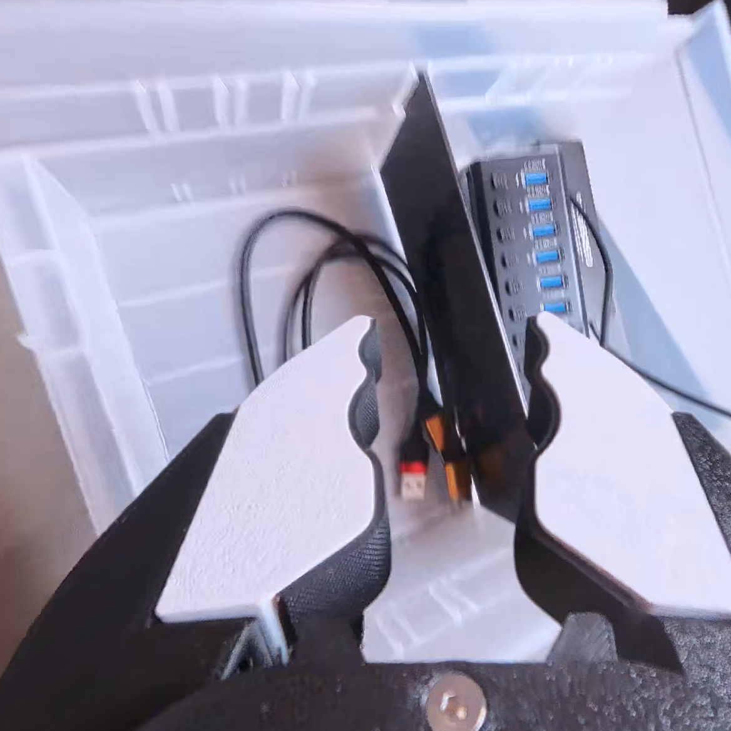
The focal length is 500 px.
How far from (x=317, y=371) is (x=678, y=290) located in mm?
244

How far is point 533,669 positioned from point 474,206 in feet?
0.793

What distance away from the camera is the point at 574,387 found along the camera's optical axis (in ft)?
0.308

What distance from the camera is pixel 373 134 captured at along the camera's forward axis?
0.226 m

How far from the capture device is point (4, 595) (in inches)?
8.81

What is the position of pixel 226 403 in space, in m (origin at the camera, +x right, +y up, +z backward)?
(-0.058, -0.016, -0.243)

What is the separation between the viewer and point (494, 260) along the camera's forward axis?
0.249m

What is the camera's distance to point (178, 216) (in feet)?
0.795

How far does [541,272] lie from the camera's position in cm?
24.7

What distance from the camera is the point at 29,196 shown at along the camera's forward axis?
18.5 cm

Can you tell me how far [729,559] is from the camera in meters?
0.060

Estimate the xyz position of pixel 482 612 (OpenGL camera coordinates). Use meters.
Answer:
(0.045, -0.090, -0.181)

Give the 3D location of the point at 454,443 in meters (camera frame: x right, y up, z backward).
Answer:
(0.049, -0.039, -0.257)

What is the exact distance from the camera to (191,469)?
8.8cm
